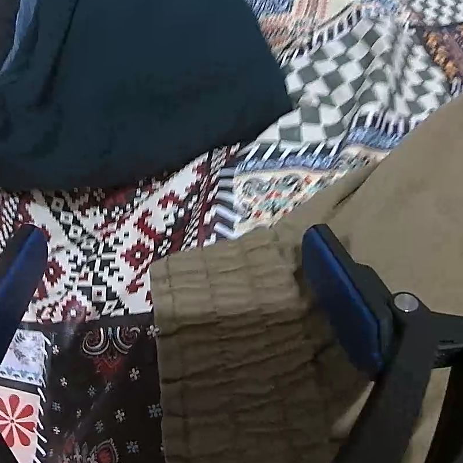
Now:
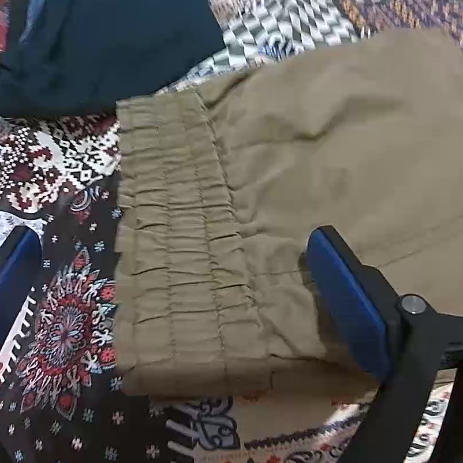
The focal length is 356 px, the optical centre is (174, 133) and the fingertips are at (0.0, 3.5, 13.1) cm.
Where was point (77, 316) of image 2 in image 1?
out of view
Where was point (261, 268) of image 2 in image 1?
out of view
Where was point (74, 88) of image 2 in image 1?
[75, 149]
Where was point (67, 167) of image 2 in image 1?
[71, 262]
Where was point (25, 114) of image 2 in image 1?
[9, 184]
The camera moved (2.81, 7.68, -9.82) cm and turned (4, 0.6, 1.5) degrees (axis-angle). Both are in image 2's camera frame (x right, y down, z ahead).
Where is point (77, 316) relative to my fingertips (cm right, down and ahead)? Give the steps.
In image 1: out of view, so can't triangulate
Depth ≈ 17.5 cm
Right of the camera ≈ -5.5 cm
Down from the camera ≈ 10.2 cm
Offset = (right, down, depth) − fingertips = (-5.5, 10.2, 17.5) − (0.0, 3.5, 13.1) = (-5.5, 6.7, 4.4) cm
Between the fingers? no
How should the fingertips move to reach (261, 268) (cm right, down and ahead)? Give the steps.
In image 1: out of view, so can't triangulate
Depth ≈ 12.3 cm
Right of the camera ≈ 3.2 cm
Down from the camera ≈ 5.0 cm
Offset = (right, down, depth) − fingertips = (3.2, 5.0, 12.3) − (0.0, 3.5, 13.1) = (3.2, 1.5, -0.8) cm
Between the fingers? maybe
